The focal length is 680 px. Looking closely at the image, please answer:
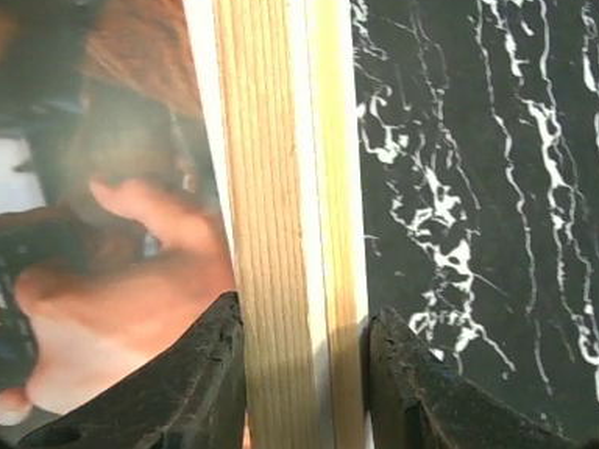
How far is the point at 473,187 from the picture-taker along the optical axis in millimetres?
427

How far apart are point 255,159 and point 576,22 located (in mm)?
423

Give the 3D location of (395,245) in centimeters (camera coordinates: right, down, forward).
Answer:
(5.7, 1.3, 40.0)

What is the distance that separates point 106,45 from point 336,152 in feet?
0.778

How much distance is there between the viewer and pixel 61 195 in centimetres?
31.6

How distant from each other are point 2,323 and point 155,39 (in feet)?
0.500

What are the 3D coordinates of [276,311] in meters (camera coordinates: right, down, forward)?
(-0.004, 0.016, 0.123)

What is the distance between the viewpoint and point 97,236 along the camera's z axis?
323 millimetres

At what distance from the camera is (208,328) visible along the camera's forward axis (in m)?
0.122

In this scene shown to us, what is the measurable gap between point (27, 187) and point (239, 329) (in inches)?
8.68

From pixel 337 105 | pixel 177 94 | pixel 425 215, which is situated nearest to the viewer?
pixel 337 105

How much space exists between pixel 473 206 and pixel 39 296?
261mm

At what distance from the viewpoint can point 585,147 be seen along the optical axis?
472mm

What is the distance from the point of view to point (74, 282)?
1.043 feet

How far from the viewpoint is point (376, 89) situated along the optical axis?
396 millimetres

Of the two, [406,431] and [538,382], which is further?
[538,382]

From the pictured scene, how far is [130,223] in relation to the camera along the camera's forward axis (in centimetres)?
33.0

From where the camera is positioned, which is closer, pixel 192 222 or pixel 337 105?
pixel 337 105

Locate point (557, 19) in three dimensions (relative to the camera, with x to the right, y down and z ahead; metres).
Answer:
(0.179, -0.142, 0.462)

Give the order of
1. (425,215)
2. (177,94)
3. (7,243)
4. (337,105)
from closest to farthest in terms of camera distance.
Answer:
1. (337,105)
2. (7,243)
3. (177,94)
4. (425,215)

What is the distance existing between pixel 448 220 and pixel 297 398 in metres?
0.312

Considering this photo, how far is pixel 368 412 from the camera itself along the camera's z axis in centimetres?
13.0

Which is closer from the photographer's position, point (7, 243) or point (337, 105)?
point (337, 105)
